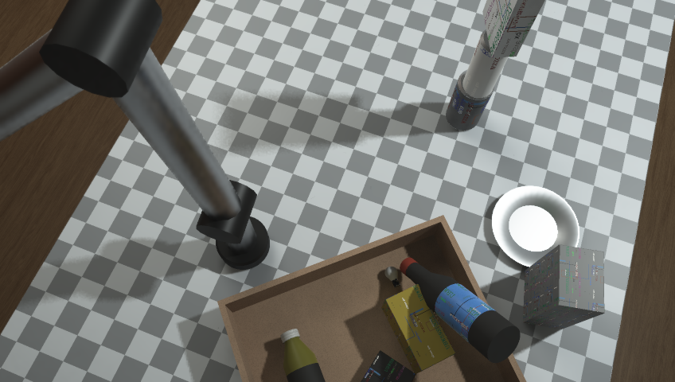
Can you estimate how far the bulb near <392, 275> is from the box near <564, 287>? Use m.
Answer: ~0.277 m
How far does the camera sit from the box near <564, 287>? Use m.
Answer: ~0.797 m
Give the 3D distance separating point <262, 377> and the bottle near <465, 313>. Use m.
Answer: ~0.352 m
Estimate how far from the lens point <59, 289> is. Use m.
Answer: ~0.951 m
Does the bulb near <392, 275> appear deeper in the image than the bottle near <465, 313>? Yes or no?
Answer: yes
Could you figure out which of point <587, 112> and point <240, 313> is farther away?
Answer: point <587, 112>
